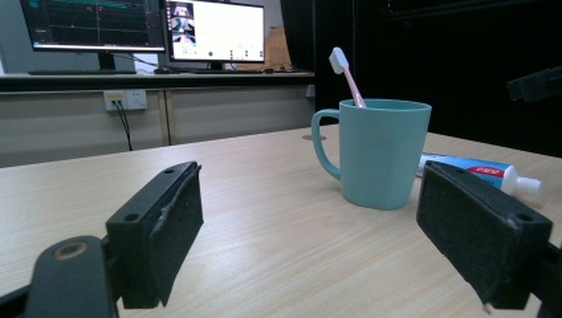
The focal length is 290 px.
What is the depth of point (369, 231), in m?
0.250
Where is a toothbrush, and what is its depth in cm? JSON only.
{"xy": [338, 61], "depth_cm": 32.9}
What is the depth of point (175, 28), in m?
1.610
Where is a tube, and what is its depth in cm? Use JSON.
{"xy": [499, 174], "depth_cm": 30.2}
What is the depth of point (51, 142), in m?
1.161
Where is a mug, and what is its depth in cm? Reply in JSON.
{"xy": [383, 129], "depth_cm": 25.4}
